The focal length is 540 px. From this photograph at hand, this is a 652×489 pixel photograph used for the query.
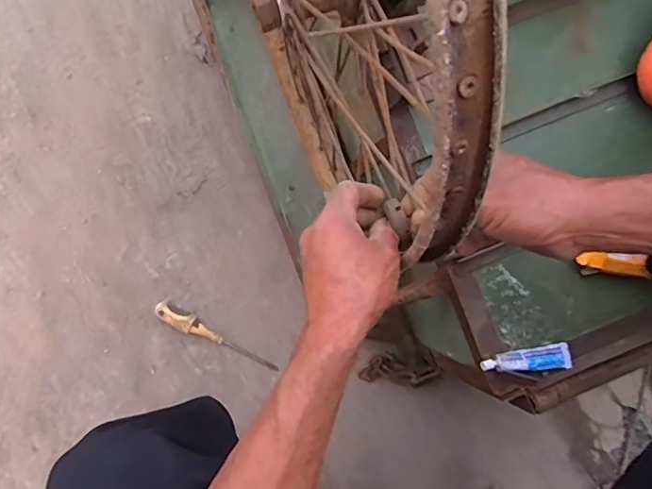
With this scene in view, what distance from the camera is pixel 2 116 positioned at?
922mm

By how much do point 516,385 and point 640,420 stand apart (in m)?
0.477

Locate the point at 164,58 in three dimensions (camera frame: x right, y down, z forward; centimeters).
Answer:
(-30.4, -35.0, 99.6)

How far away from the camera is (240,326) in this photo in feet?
2.851

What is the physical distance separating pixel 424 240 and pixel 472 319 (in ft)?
0.915

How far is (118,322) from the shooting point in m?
0.850

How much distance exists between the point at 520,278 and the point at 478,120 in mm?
361

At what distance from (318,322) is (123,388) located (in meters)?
0.556

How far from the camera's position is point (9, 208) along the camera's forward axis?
87.8 cm

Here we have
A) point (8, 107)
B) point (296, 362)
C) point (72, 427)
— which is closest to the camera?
point (296, 362)

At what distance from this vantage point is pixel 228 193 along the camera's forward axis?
3.085 feet

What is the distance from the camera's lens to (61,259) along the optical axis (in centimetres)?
87.0

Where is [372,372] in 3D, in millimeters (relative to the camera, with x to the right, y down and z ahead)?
(73, 206, 877)

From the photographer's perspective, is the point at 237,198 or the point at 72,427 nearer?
the point at 72,427

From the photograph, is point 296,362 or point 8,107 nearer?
point 296,362

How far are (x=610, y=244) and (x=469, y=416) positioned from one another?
56.4 cm

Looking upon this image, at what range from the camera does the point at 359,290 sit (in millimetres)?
397

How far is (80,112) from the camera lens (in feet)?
3.086

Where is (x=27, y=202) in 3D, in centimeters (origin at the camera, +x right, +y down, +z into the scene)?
(-50.7, -7.1, 88.7)

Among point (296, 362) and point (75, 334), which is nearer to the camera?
point (296, 362)

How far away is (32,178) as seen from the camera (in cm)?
89.8

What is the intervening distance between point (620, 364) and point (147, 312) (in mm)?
665

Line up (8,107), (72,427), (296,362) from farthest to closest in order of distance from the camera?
(8,107), (72,427), (296,362)
